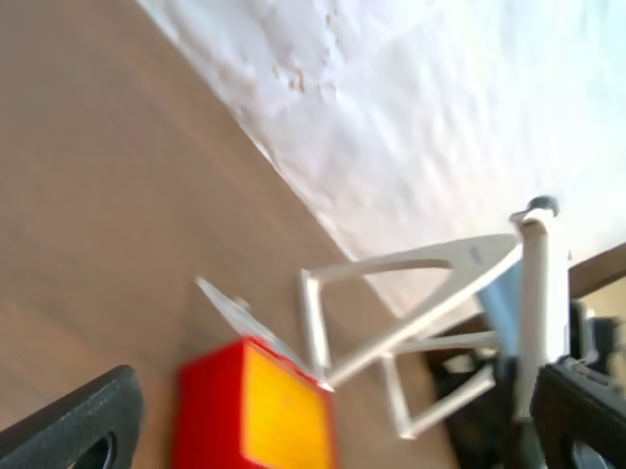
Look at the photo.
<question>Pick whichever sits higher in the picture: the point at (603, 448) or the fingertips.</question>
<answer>In the picture, the fingertips appear higher than the point at (603, 448).</answer>
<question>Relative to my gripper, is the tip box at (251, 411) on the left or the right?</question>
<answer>The answer is left.</answer>
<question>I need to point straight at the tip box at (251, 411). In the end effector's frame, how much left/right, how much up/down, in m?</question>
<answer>The sideways and vertical offset from the gripper's axis to the tip box at (251, 411) is 0.06 metres to the left and 0.14 metres down.</answer>
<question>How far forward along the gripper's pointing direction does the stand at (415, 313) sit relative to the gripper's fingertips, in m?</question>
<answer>I'd say 0.32 metres.</answer>
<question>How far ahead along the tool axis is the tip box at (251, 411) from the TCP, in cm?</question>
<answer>11 centimetres along the approach axis.</answer>
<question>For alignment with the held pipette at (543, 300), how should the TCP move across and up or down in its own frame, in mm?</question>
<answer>Move 113 millimetres to the right and 64 millimetres down.</answer>
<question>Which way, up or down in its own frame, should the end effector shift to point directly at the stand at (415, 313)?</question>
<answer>For pointing at the stand at (415, 313), the required vertical shift in the gripper frame is down.</answer>
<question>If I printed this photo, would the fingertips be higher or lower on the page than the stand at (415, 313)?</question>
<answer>The fingertips are lower in the photo.</answer>
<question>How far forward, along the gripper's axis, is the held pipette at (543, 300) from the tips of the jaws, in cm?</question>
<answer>The held pipette at (543, 300): 13 centimetres.</answer>
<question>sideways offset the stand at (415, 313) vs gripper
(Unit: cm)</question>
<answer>That's 8 centimetres to the right.</answer>
